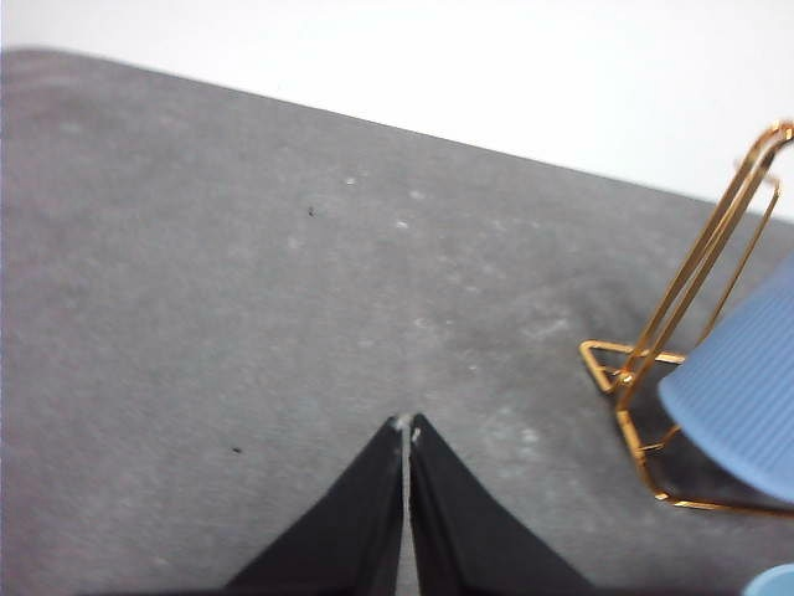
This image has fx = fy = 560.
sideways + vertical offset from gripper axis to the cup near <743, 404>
14.7 cm right, 5.9 cm down
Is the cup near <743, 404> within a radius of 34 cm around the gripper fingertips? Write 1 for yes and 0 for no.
1
